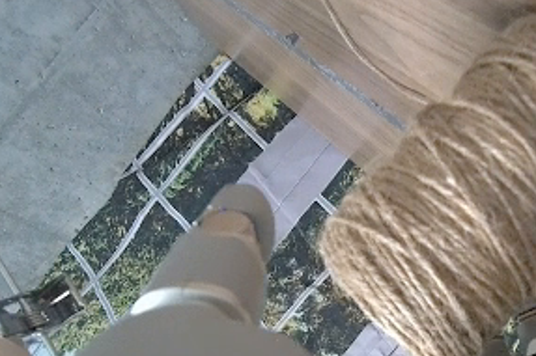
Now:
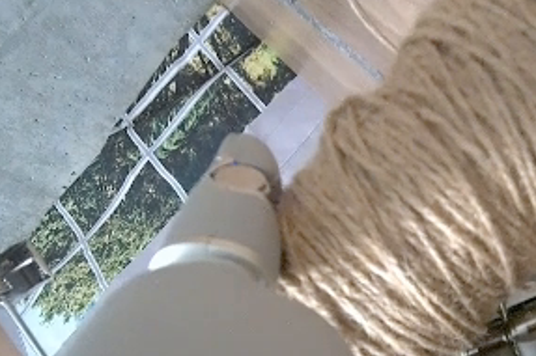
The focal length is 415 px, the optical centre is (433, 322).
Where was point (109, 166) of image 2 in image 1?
[119, 208]
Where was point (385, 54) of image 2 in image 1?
[382, 85]
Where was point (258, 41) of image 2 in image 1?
[260, 86]
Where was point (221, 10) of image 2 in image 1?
[224, 60]
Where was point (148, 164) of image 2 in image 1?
[157, 204]
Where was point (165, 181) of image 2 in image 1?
[173, 219]
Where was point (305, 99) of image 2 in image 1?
[305, 136]
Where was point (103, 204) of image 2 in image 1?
[114, 243]
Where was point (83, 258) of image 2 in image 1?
[94, 296]
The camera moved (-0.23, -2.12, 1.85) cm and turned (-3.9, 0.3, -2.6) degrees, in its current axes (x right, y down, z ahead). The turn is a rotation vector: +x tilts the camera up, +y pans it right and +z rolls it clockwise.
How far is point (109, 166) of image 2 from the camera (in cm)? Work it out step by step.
Match in image 1: (119, 208)
Lens distortion: small, but non-square pixels can throw off triangulation
Estimated depth ≈ 77.0 cm
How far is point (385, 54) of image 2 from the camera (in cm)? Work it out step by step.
Match in image 1: (382, 85)
Lens distortion: small, but non-square pixels can throw off triangulation
Estimated depth ≈ 27.8 cm
